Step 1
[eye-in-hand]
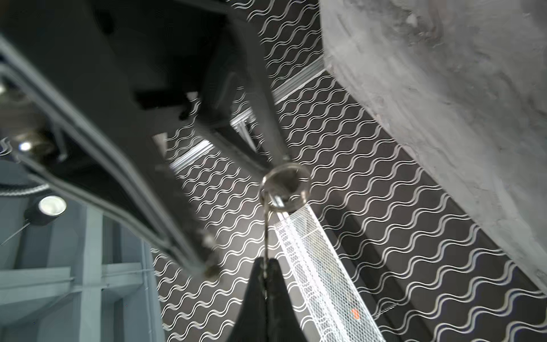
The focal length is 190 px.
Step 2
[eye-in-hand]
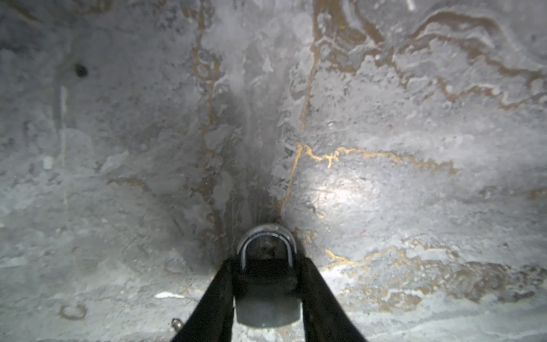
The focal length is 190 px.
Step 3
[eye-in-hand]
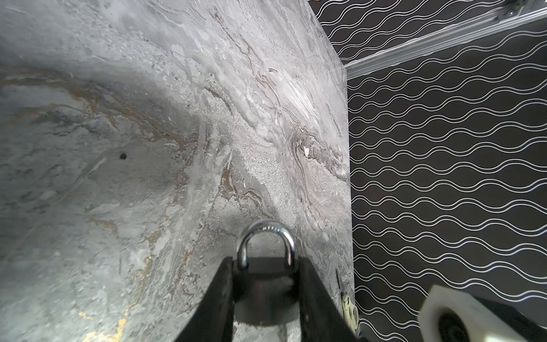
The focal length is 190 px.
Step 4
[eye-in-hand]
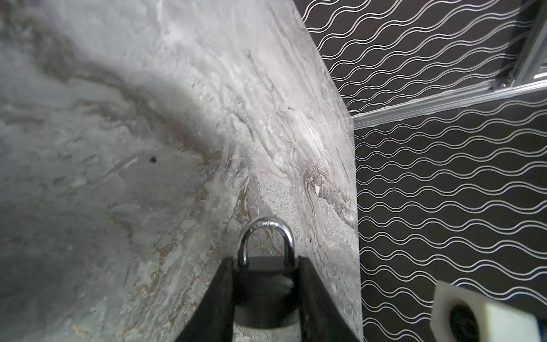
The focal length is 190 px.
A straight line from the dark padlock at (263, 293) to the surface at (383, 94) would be 68.5 cm long.
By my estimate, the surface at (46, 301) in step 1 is 145.3 cm from the camera.
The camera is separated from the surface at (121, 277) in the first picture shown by 187.7 cm.
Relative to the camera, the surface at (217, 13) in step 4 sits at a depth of 19.9 cm.
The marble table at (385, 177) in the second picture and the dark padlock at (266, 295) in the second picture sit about 7.1 cm from each other.
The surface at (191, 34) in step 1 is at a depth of 8.7 cm.
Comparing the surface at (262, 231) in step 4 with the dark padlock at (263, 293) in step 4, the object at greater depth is the surface at (262, 231) in step 4.
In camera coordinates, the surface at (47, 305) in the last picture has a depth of 8.9 cm.
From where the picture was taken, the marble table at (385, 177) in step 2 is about 8.6 cm away.
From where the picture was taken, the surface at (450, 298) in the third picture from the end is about 11.0 cm away.
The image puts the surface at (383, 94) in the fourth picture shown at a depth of 60.5 cm.
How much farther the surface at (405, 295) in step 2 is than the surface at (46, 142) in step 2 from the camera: 3.2 cm.
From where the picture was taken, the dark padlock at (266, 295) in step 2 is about 8.2 cm away.
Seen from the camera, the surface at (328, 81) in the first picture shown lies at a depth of 75.0 cm.
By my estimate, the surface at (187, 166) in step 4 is 15.2 cm from the camera.
